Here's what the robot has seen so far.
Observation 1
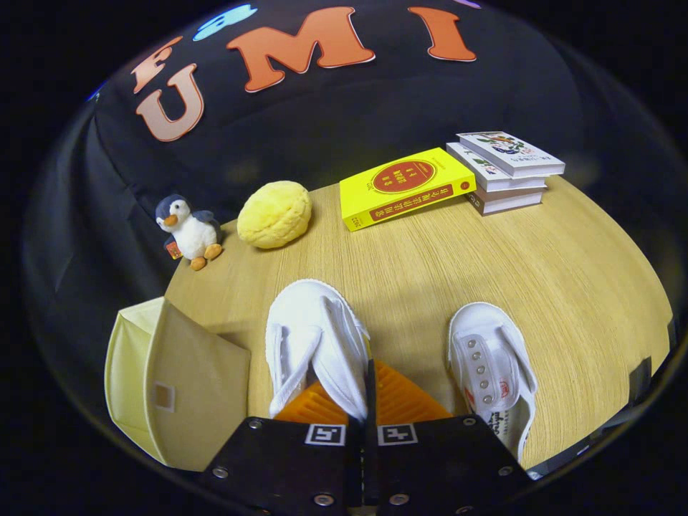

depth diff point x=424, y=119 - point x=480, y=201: 11.6 centimetres
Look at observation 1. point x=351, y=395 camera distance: 9.4 centimetres
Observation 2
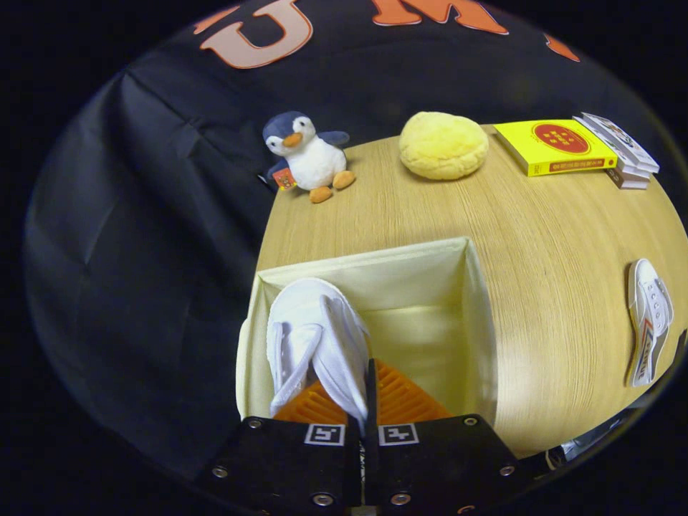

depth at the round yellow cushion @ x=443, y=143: 30.0 centimetres
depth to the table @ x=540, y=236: 26.6 centimetres
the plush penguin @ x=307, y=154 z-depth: 38.9 centimetres
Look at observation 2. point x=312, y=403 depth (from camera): 8.8 centimetres
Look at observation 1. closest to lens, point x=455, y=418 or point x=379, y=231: point x=455, y=418
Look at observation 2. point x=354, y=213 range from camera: 42.2 centimetres
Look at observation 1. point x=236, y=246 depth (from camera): 52.2 centimetres
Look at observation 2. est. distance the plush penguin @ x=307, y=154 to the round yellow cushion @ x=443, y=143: 23.6 centimetres
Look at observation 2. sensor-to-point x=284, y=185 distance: 44.0 centimetres
